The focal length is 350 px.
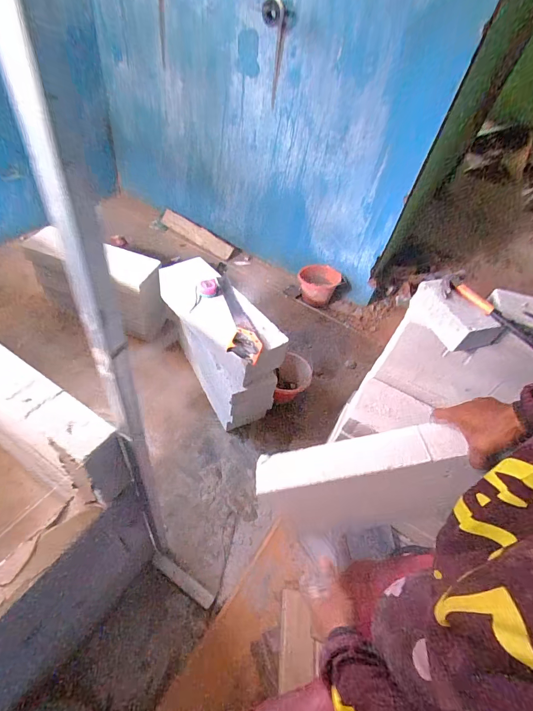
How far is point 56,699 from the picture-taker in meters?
0.779

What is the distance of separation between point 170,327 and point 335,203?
1127 millimetres

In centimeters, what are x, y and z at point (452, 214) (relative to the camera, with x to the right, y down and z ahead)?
(108.4, -81.3, 224.8)

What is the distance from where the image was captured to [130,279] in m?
1.464

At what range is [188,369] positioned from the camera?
5.621 ft

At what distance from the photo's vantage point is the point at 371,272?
217.7cm

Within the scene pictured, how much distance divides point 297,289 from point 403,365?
4.077 feet

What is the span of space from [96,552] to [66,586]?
4.61 inches

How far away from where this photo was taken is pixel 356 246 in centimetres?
213.1

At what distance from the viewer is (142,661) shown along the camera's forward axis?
2.929 feet

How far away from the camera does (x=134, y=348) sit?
63.38 inches

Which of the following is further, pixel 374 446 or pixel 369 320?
pixel 369 320

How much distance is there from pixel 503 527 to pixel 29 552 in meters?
0.712

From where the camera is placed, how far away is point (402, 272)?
233.8cm

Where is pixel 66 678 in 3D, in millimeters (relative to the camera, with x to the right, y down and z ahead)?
(-529, 852, 813)

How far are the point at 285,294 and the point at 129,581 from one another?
5.684 feet

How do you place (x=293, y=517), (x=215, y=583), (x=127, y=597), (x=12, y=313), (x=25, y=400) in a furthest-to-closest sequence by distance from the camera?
(x=12, y=313)
(x=293, y=517)
(x=215, y=583)
(x=127, y=597)
(x=25, y=400)

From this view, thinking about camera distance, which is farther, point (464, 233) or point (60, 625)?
point (464, 233)

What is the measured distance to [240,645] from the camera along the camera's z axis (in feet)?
3.234

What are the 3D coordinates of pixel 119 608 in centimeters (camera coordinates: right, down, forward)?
(-44.4, 76.5, 96.0)

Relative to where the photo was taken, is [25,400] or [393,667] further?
[25,400]

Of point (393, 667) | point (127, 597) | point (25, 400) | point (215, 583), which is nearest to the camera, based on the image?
point (393, 667)

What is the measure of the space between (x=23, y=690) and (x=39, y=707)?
5.9 centimetres
